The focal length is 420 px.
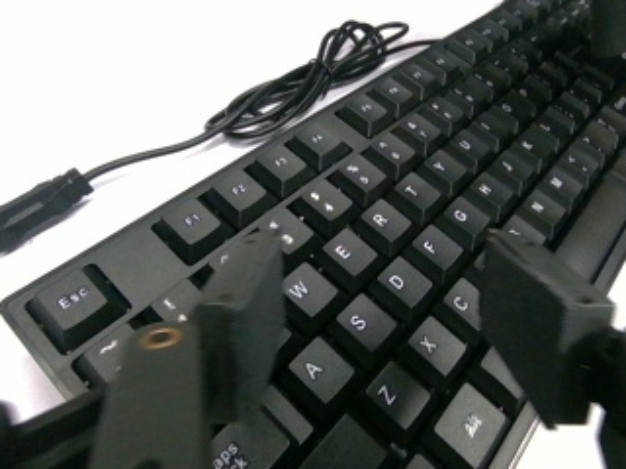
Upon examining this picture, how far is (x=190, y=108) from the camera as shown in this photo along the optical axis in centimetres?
19.3

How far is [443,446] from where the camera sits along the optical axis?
10.4cm

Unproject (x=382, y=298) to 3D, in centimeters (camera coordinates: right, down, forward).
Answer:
(2.1, 1.9, 12.8)

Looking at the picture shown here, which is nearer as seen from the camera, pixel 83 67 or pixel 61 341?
pixel 61 341

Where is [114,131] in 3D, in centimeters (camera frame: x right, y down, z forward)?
(-8.2, -4.3, 18.1)

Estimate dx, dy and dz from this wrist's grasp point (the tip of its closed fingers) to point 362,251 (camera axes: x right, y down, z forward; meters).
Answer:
(-0.003, -0.001, 0.022)

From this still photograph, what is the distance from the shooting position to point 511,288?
0.08 metres

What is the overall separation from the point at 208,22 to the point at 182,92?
6.3 centimetres

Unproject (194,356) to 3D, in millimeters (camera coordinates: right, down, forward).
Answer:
(-17, 18, 62)

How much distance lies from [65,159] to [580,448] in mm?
205

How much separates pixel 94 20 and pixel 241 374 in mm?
228

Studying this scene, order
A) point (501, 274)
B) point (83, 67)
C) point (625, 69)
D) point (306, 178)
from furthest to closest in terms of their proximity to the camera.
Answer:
point (625, 69) > point (83, 67) > point (306, 178) > point (501, 274)

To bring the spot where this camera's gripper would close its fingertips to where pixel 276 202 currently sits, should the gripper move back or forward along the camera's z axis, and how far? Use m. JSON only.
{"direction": "forward", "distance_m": 0.035}

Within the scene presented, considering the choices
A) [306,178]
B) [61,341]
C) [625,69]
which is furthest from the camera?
[625,69]

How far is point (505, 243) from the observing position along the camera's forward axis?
84mm

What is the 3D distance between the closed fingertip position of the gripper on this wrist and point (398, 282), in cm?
2.0

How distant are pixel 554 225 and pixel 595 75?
4.77 inches

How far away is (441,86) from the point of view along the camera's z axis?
0.19 metres

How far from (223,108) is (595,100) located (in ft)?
0.59

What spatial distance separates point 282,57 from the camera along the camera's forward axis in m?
0.22

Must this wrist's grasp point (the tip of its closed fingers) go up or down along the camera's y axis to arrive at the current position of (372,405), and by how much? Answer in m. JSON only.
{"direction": "down", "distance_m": 0.038}

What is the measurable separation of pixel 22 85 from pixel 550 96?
24.1cm

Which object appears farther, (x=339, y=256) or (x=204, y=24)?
(x=204, y=24)

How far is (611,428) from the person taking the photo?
58mm

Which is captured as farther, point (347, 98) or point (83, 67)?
point (83, 67)

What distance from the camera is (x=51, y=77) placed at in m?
0.20

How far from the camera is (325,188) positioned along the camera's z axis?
146 mm
